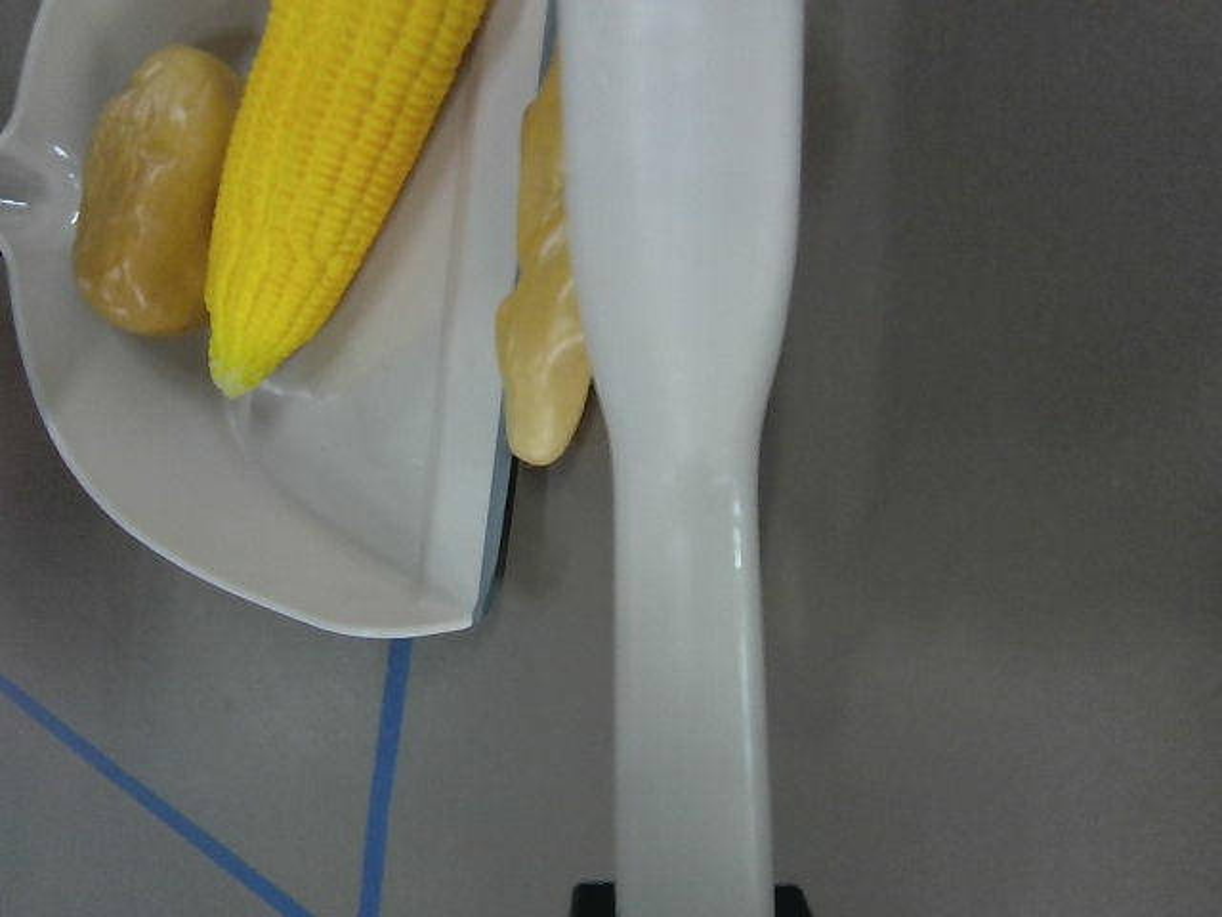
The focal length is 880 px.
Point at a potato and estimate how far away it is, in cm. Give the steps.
Position in the image: (159, 142)
Endpoints: (131, 330), (175, 47)
Size in pixels = √((175 - 131)² + (330 - 47)²) = 286 px
Physical size ≈ 9.2 cm
Distance from the camera = focal length · physical size / size in pixels = 880 · 9.2 / 286 = 28.3 cm
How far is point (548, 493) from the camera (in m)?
0.26
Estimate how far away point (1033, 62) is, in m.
0.18
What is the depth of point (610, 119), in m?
0.14
